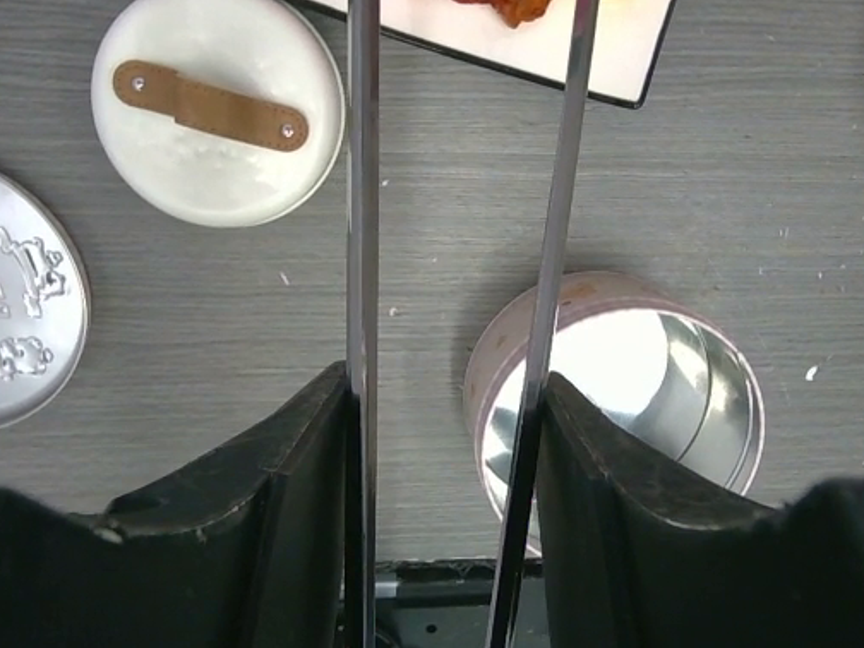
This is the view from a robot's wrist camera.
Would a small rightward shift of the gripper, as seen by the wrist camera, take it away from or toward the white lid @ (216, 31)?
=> away from
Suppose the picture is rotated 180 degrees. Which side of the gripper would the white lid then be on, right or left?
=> right
